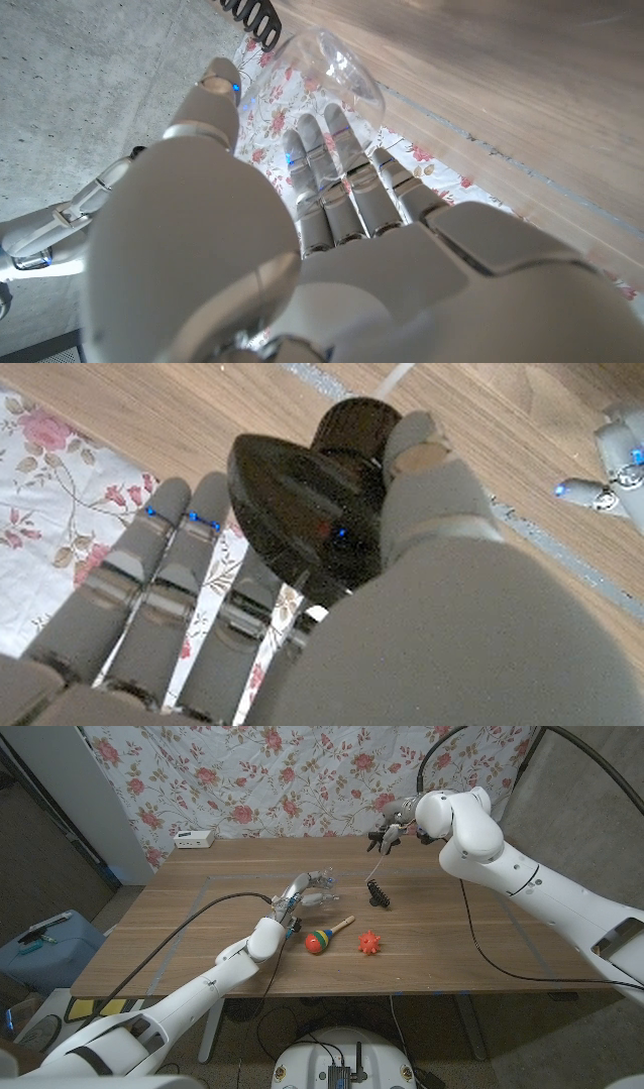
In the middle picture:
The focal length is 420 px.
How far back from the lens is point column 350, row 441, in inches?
About 5.1 inches.
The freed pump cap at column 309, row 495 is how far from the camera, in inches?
About 4.6 inches.
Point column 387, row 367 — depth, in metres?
About 0.380 metres.
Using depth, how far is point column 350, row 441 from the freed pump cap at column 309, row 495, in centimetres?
About 2.2 centimetres.
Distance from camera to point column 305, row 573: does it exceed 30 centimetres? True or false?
False.
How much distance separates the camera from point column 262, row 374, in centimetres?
About 40.6 centimetres.
